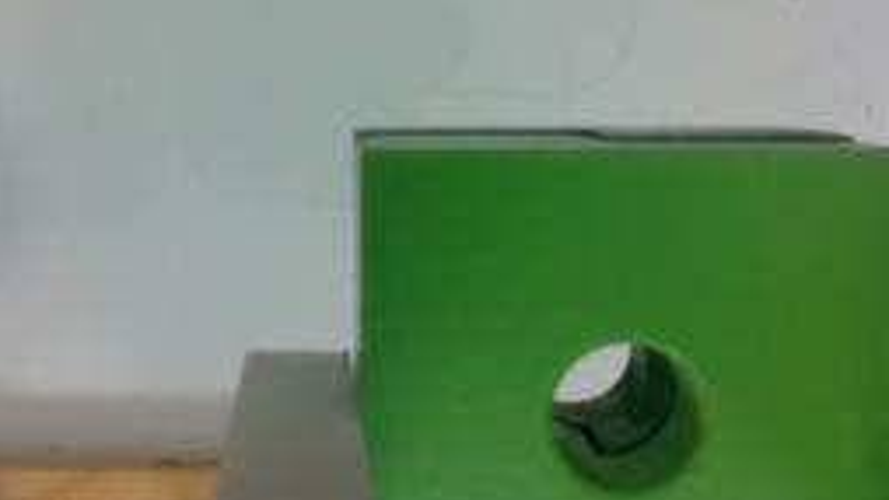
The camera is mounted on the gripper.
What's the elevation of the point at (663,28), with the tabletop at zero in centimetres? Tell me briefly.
It's 0.0 centimeters up.
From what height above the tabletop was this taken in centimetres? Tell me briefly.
The camera is at 36.8 centimeters.
